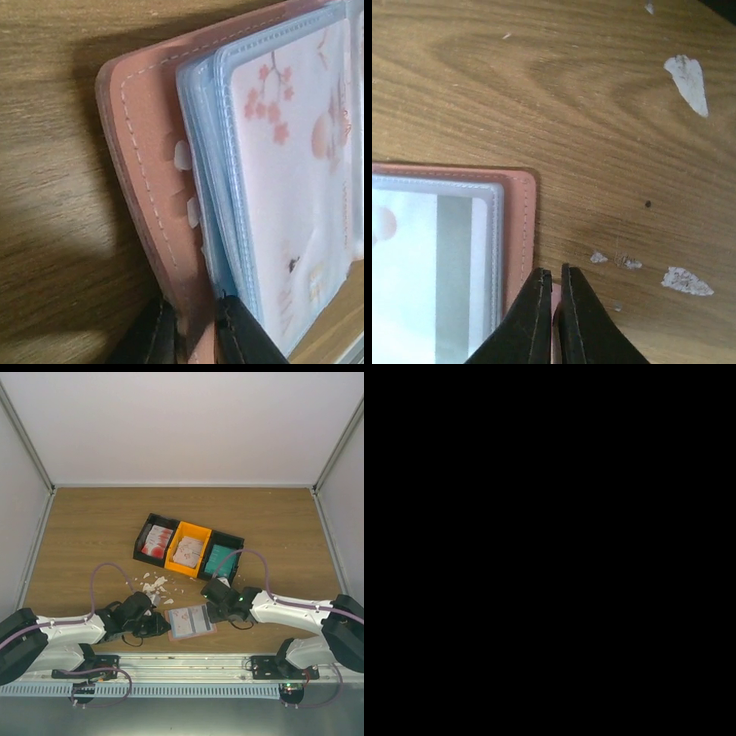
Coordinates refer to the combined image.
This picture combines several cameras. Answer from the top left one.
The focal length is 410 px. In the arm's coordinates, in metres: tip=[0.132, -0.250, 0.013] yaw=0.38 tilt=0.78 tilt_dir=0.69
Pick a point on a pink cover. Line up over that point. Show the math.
Pink cover: at (135, 163)
Where the gripper would land: (193, 322)
Offset right in the image ≈ -0.015 m
Offset up in the image ≈ 0.040 m
Image right, in the arm's axes = (cos(yaw), sin(yaw)) = (cos(0.38), sin(0.38)) = (0.929, 0.371)
Image up, in the arm's axes = (-sin(yaw), cos(yaw)) = (-0.371, 0.929)
Move = offset right × image right + offset up × image up = -0.015 × (0.929, 0.371) + 0.040 × (-0.371, 0.929) = (-0.029, 0.032) m
Goal = tip + move = (0.132, -0.250) + (-0.029, 0.032) = (0.103, -0.218) m
Distance to move = √((-0.029)² + 0.032²) = 0.043 m
Lined up to begin with (within 0.02 m)? 0.043 ≥ 0.02, so no
